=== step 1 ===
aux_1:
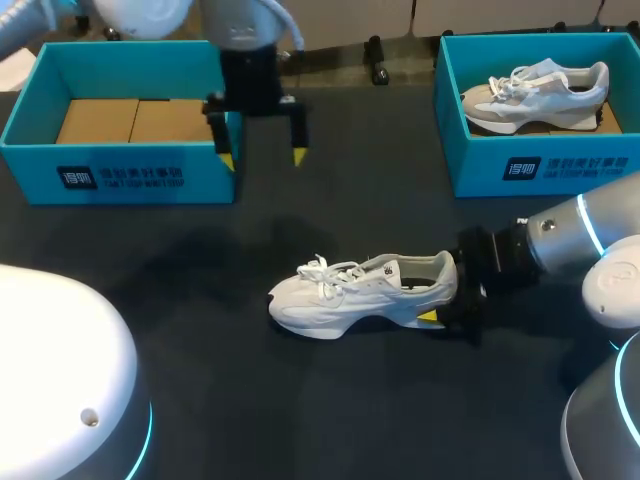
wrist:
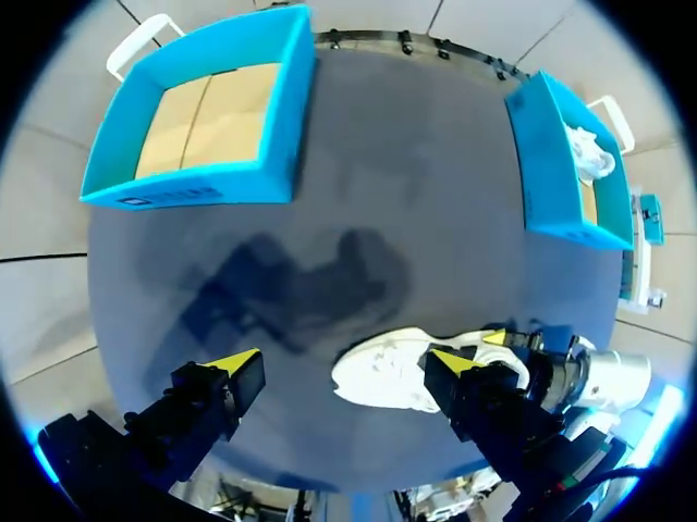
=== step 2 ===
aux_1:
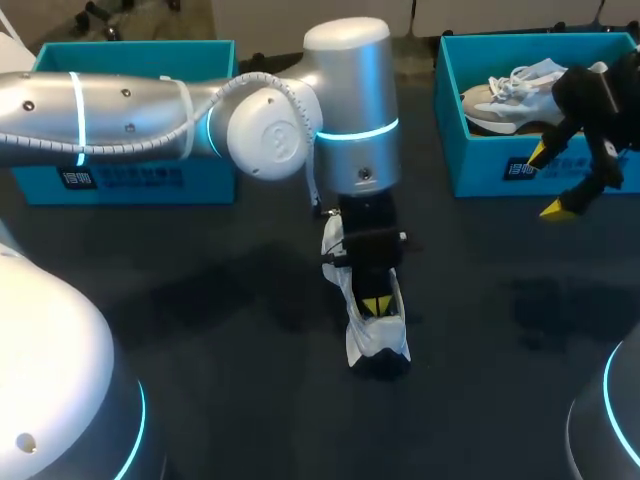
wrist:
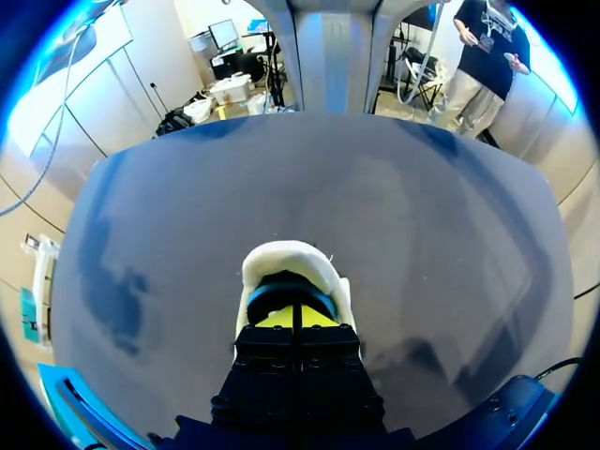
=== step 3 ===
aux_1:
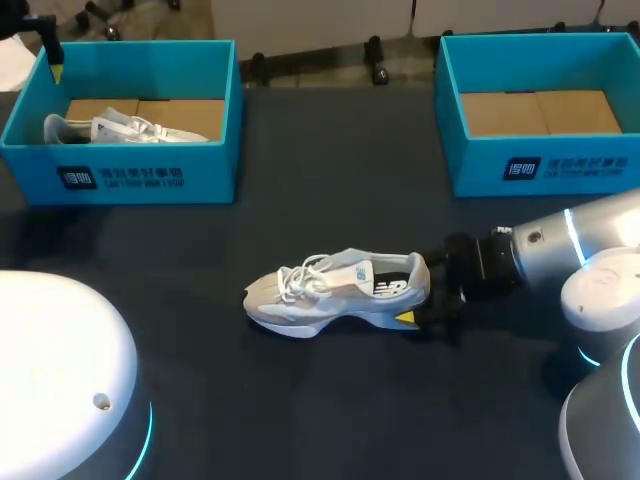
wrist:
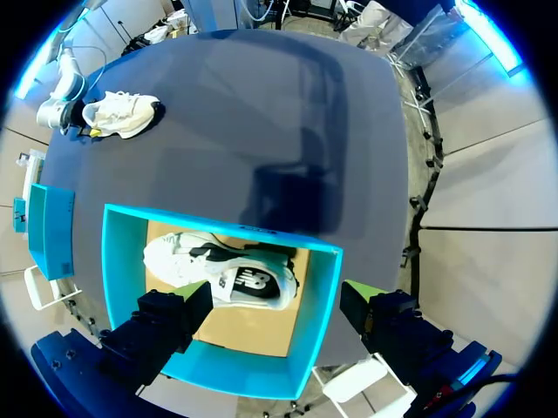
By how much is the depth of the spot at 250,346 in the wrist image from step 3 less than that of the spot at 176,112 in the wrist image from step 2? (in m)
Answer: 1.247 metres
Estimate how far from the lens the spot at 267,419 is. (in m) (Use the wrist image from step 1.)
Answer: About 0.335 metres
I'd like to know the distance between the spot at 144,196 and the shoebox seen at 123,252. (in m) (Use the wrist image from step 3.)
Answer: About 0.147 metres
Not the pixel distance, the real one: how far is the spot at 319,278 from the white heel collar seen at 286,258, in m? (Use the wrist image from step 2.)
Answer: About 0.020 metres
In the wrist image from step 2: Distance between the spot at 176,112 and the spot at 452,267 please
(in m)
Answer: About 2.442 metres
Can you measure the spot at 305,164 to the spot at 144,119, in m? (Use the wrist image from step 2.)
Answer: About 2.227 metres
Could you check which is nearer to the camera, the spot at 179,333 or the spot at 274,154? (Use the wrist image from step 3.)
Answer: The spot at 179,333
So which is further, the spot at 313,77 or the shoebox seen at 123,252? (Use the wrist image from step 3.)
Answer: The spot at 313,77
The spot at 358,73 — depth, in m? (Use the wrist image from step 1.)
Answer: About 0.302 metres
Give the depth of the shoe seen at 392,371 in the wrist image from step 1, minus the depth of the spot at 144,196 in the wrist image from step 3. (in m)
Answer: -0.078 metres
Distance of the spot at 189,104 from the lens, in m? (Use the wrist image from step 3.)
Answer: About 0.359 metres
